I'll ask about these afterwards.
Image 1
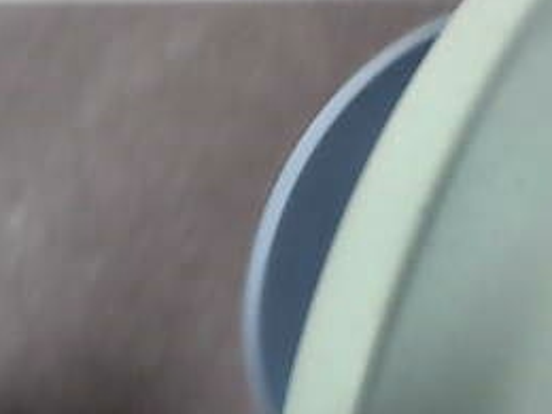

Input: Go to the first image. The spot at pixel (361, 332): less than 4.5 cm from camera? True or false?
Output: false
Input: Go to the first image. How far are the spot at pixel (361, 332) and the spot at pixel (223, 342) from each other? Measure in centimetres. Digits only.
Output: 43.3
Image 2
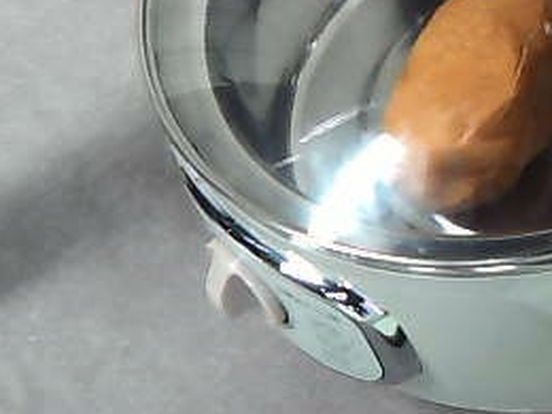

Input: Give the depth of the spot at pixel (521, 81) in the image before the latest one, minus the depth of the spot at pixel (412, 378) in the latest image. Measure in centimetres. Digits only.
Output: -19.8
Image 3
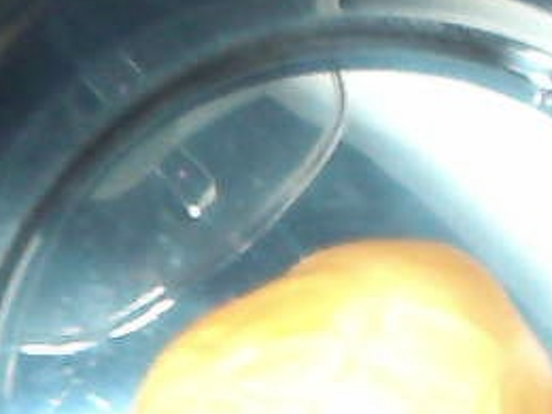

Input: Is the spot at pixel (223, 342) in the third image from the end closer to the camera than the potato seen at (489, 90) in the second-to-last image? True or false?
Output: false
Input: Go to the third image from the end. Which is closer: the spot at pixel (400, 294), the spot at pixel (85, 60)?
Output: spot at pixel (400, 294)
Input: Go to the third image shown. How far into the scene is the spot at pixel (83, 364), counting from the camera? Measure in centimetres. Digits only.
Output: 17.0
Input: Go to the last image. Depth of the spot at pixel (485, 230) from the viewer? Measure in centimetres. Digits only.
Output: 16.6
